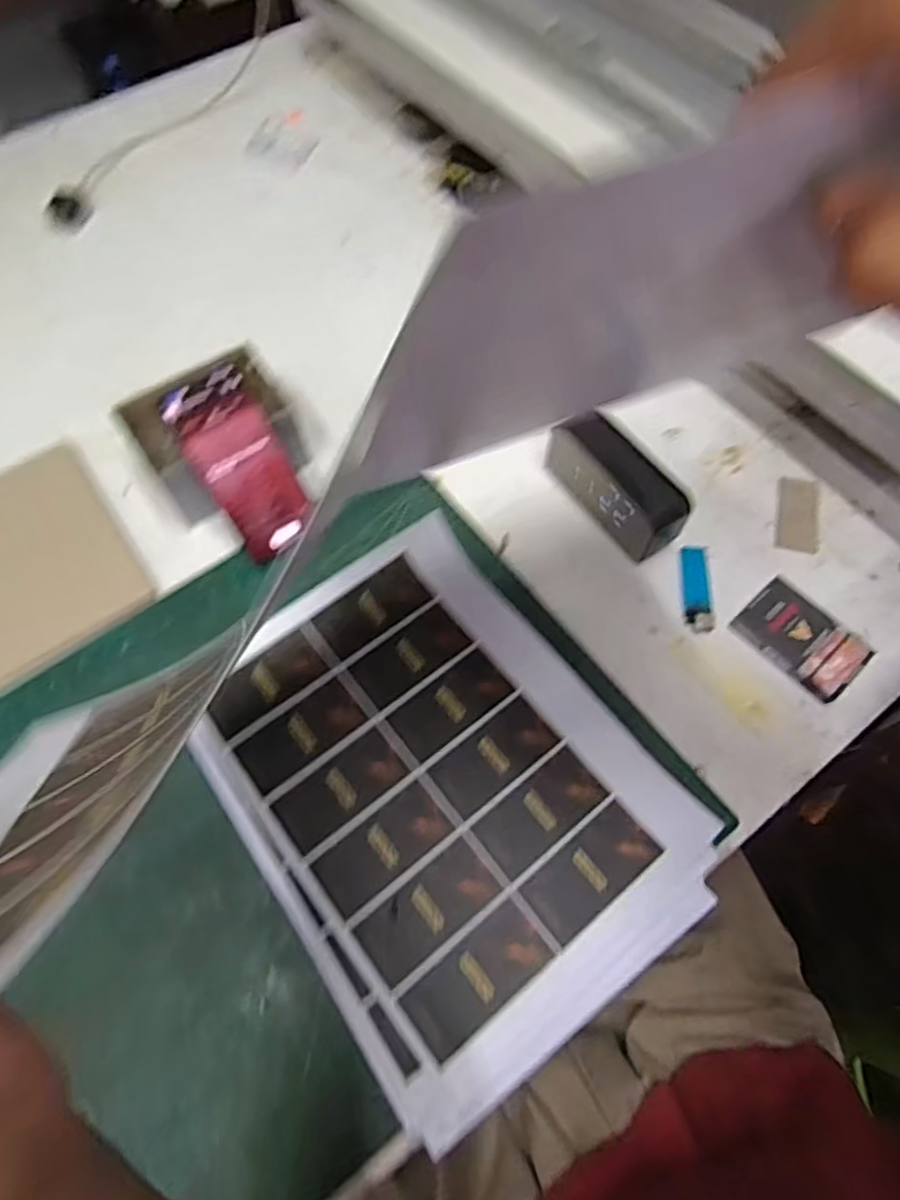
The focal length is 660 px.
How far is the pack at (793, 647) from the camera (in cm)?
55.4
